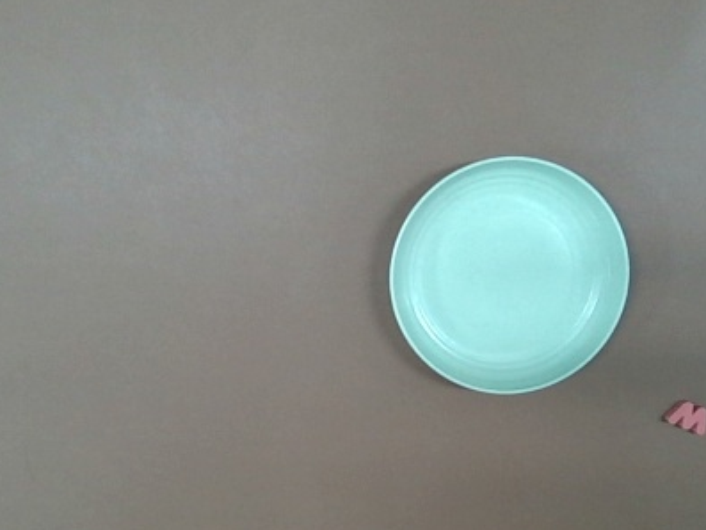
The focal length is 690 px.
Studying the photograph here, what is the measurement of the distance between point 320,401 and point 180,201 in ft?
0.70

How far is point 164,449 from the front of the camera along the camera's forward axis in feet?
2.07

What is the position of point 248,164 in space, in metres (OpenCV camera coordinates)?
(-0.089, -0.084, 0.601)

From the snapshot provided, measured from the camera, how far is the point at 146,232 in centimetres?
61.1

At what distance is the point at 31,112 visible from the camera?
1.981 ft

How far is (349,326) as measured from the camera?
61.1cm

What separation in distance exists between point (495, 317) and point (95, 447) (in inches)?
15.24

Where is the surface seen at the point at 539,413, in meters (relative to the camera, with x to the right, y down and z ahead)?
(0.169, 0.135, 0.611)

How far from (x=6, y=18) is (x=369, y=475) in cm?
50.2

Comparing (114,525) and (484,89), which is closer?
(484,89)

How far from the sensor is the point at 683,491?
613 millimetres

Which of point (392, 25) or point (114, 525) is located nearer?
point (392, 25)

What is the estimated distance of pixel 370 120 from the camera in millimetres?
593

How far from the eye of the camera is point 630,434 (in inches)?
24.02

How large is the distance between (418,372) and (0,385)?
0.39m

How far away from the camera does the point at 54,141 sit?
0.61 metres

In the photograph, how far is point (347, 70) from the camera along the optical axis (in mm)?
590

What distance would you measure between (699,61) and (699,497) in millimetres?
385

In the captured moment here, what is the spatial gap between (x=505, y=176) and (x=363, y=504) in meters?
0.32

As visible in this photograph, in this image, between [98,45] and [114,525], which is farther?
[114,525]

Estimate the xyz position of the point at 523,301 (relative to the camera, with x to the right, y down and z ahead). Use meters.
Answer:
(0.148, 0.032, 0.597)
